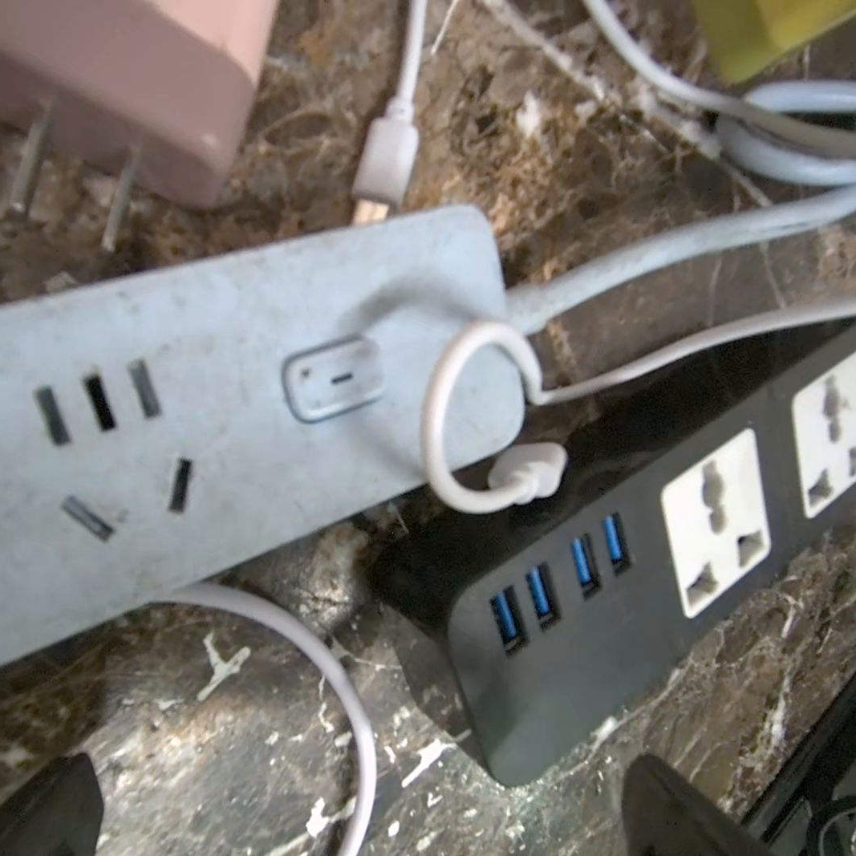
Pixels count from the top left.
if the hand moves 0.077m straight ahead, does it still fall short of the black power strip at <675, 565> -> no
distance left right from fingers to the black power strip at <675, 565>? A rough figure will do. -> right: 8cm
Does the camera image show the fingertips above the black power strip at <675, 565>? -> no
